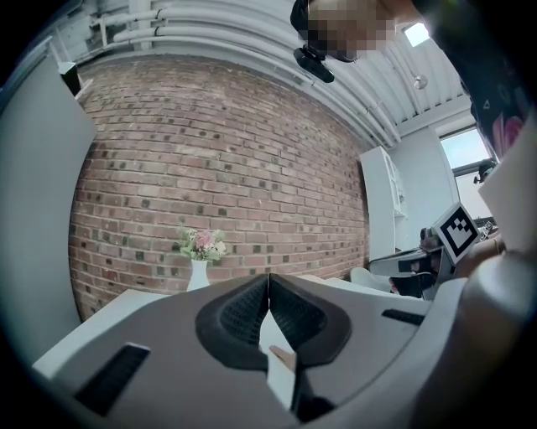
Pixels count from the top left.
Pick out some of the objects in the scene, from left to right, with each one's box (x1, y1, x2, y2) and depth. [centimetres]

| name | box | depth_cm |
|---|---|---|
| flower bouquet | [179, 229, 227, 291] | 40.8 |
| white flower vase | [187, 260, 210, 292] | 40.8 |
| white chair | [350, 267, 391, 292] | 85.4 |

